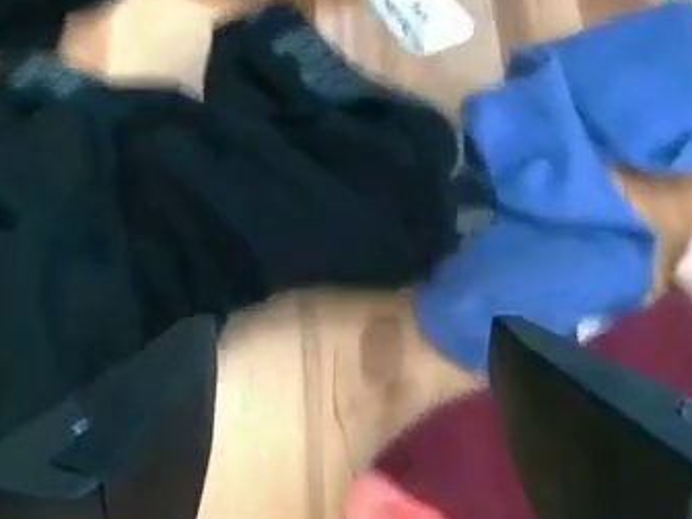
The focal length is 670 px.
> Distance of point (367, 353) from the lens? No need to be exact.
25 centimeters
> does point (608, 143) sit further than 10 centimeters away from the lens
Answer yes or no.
yes
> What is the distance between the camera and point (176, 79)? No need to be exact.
29 centimeters
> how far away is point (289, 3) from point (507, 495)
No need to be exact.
23 centimeters
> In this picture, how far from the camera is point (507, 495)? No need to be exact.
23 centimeters
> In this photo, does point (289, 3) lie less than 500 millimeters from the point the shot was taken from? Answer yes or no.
yes
